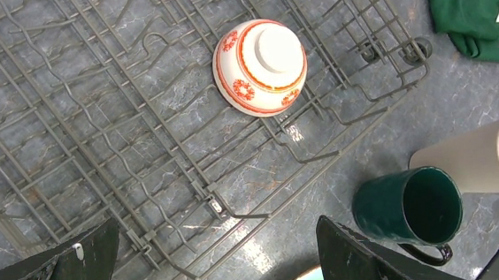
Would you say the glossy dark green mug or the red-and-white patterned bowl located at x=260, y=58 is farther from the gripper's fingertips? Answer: the glossy dark green mug
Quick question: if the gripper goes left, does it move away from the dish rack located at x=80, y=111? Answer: nope
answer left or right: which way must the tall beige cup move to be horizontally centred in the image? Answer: left
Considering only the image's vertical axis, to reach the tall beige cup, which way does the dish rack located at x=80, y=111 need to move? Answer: down
